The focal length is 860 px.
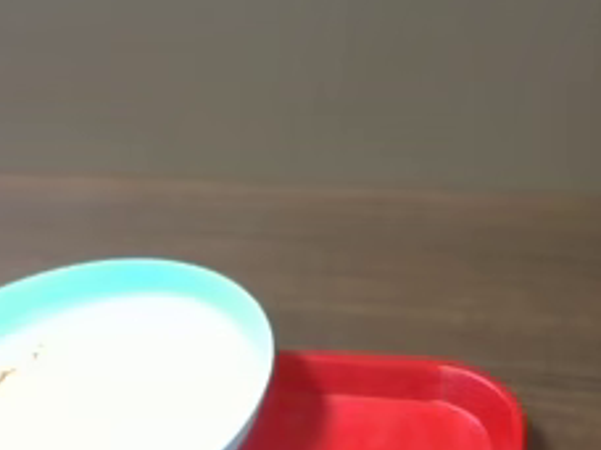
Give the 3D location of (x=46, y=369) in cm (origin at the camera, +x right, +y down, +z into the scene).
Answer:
(-11.9, 7.0, 43.8)

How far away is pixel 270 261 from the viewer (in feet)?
1.79

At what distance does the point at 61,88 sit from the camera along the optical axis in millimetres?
683

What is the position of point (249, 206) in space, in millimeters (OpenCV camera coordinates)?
(-33, -13, 624)

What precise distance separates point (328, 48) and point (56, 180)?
252 mm

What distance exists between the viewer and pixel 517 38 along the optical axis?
548 millimetres

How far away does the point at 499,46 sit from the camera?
1.816 feet

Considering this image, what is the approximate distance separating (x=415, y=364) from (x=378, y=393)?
0.073 feet

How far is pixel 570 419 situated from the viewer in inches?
14.85

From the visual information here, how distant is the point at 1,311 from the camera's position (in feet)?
1.51

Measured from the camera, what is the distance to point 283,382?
420 millimetres

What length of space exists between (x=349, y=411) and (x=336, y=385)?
0.02 meters

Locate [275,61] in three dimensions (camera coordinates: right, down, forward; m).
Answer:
(-0.015, -0.115, 0.613)

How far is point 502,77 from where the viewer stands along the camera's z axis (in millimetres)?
563

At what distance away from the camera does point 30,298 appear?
465 mm

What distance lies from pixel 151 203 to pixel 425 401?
12.39 inches

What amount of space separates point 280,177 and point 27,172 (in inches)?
8.45

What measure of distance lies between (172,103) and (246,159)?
0.221 feet
